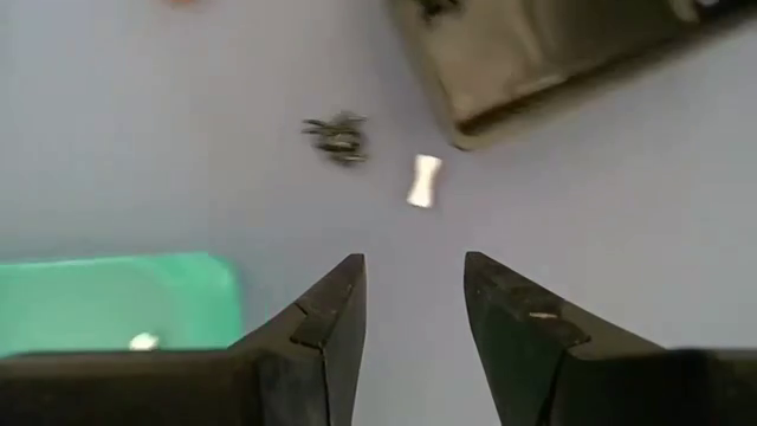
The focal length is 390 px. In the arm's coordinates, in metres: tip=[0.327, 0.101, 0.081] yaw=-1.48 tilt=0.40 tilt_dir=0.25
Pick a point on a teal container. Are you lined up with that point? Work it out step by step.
Teal container: at (107, 301)
Spot straight below the gripper: (409, 255)
Error right in the picture ≈ -0.153 m
Error up in the picture ≈ -0.023 m
Picture right, in the arm's axes = (cos(yaw), sin(yaw)) = (cos(-1.48), sin(-1.48)) = (0.091, -0.996)
Picture up, in the arm's axes = (-sin(yaw), cos(yaw)) = (0.996, 0.091)
Move = error right × picture right + error up × picture up = -0.153 × (0.091, -0.996) + (-0.023) × (0.996, 0.091) = (-0.037, 0.150) m
New position = tip + move = (0.327, 0.101) + (-0.037, 0.150) = (0.290, 0.251) m
Length of the move = √((-0.037)² + 0.150²) = 0.154 m
Lined up (within 0.02 m)? 0.154 ≥ 0.02, so no
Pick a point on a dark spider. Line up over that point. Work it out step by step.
Dark spider: at (337, 135)
Spot straight below the gripper: (409, 255)
Error right in the picture ≈ -0.035 m
Error up in the picture ≈ 0.059 m
Picture right, in the arm's axes = (cos(yaw), sin(yaw)) = (cos(-1.48), sin(-1.48)) = (0.091, -0.996)
Picture up, in the arm's axes = (-sin(yaw), cos(yaw)) = (0.996, 0.091)
Move = error right × picture right + error up × picture up = -0.035 × (0.091, -0.996) + 0.059 × (0.996, 0.091) = (0.056, 0.040) m
New position = tip + move = (0.327, 0.101) + (0.056, 0.040) = (0.383, 0.141) m
Length of the move = √(0.056² + 0.040²) = 0.069 m
Lined up before moving (within 0.02 m)? 0.069 ≥ 0.02, so no
